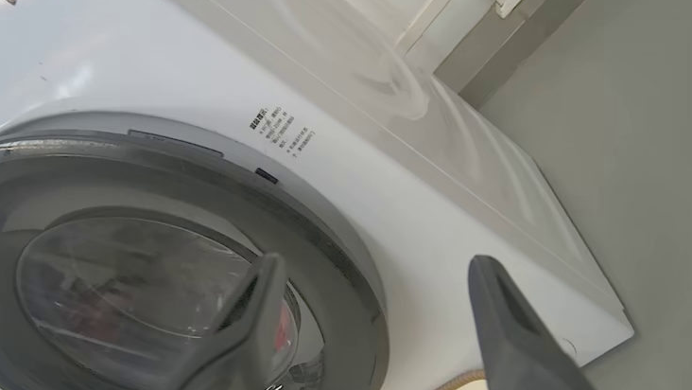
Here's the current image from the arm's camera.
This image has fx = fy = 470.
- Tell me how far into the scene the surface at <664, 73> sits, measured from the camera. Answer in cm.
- It's roughly 66.9 cm from the lens.
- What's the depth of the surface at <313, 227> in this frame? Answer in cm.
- Somewhere near 36.2 cm.
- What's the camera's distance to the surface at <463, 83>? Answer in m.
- Roughly 1.039 m from the viewpoint.
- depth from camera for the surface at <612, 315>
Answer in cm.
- The surface at <612, 315> sits about 46.8 cm away.
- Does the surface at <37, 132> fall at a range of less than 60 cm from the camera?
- Yep
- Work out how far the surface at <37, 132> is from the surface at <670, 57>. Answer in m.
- Estimated: 0.806 m.
